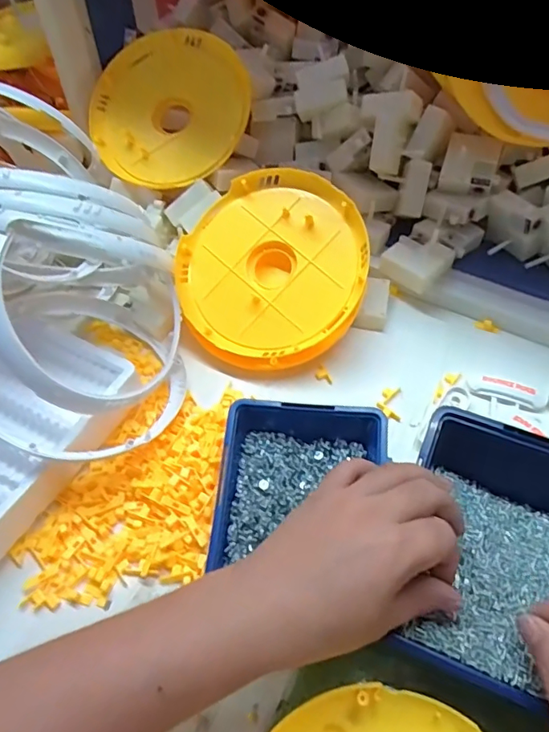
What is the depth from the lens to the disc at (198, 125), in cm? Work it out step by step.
Edge pixels: (88, 109), (250, 109)
Real size across the line of sight: about 18.5 cm
Apparent size = 250 - 88 = 162 px
Focal length: about 510 px
Distance = focal length * real size / apparent size = 510 * 18.5 / 162 = 58.2 cm
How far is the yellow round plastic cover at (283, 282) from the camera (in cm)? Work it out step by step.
Edge pixels: (271, 167), (271, 372)
Real size across the line of sight: about 19.9 cm
Apparent size = 372 - 167 = 205 px
Distance = focal length * real size / apparent size = 510 * 19.9 / 205 = 49.5 cm
